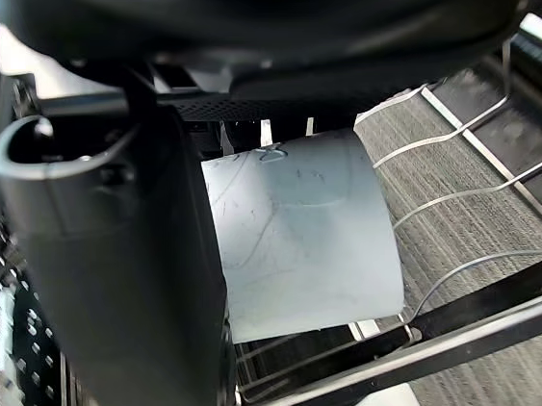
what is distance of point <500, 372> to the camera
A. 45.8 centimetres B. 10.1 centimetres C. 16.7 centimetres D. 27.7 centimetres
A. 45.8 centimetres
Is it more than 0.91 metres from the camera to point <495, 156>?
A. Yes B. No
B. No
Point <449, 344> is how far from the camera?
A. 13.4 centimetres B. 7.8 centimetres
A. 13.4 centimetres
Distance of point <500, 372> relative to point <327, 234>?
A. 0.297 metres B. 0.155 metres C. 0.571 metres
C. 0.571 metres
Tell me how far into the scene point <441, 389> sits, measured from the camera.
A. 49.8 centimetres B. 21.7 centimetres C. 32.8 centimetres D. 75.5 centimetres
A. 49.8 centimetres
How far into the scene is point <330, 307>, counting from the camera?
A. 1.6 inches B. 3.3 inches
B. 3.3 inches
